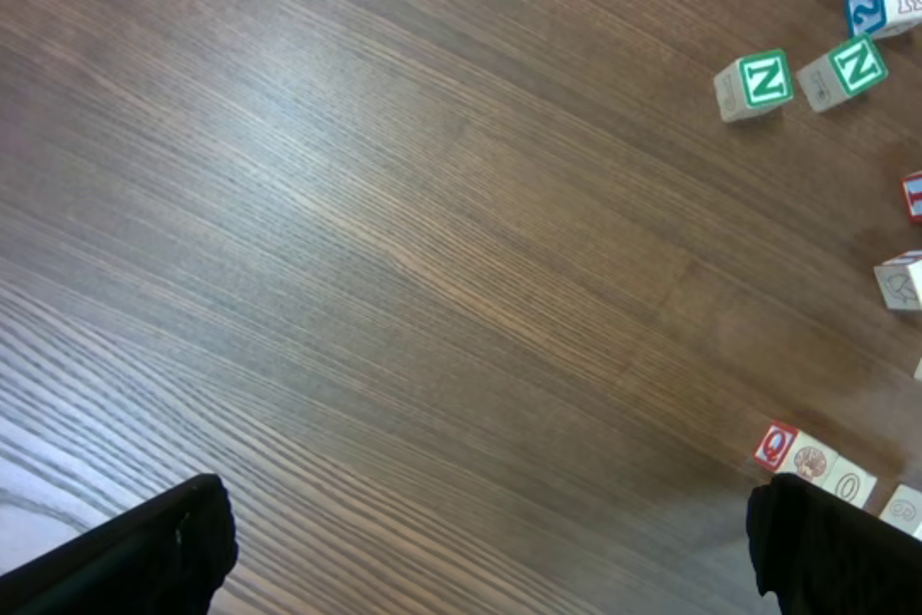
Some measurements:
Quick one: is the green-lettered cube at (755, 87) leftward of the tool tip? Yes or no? No.
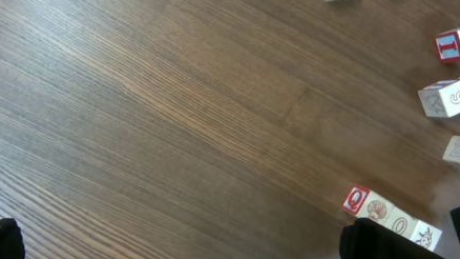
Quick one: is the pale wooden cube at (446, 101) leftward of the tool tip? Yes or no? No.
